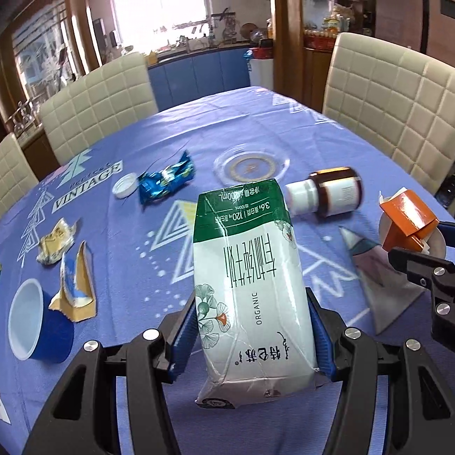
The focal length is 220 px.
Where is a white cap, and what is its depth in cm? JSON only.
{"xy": [301, 198], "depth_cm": 18.0}
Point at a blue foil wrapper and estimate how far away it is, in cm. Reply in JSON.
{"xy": [155, 185], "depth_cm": 22.5}
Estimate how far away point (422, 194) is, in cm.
22.5
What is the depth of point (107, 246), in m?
0.21
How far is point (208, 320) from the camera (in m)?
0.10
